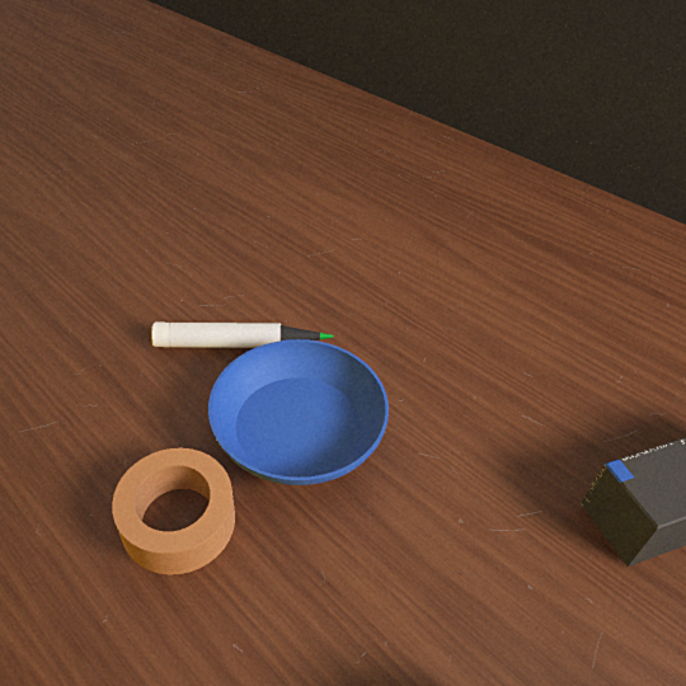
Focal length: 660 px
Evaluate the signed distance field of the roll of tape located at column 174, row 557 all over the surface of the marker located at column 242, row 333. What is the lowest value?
77 millimetres

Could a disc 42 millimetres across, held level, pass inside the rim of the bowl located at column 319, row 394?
Yep

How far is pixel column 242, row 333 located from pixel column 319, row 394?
56 millimetres

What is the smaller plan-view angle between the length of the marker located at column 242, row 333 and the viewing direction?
85 degrees

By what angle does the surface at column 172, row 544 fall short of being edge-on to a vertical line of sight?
90 degrees

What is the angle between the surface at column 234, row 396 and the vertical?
43 degrees

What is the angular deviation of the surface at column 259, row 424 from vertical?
90 degrees

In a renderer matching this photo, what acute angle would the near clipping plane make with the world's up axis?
45 degrees

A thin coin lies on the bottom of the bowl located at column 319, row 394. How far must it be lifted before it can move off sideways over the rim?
16 millimetres

